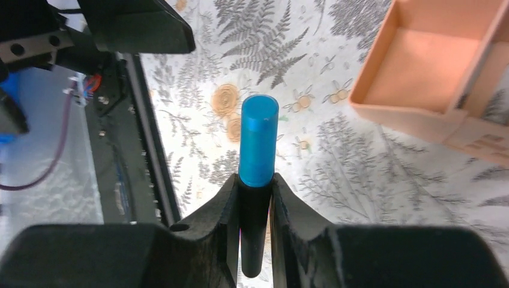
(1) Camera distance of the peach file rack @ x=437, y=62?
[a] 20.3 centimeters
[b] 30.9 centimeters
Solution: [a]
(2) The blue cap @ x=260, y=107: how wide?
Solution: 1.4 centimeters.
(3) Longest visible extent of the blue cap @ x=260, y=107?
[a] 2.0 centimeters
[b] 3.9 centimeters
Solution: [b]
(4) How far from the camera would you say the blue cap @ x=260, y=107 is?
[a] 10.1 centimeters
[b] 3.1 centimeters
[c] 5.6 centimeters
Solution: [a]
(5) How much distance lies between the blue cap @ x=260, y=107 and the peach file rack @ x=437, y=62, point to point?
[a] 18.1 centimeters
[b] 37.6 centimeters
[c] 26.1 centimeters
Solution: [a]
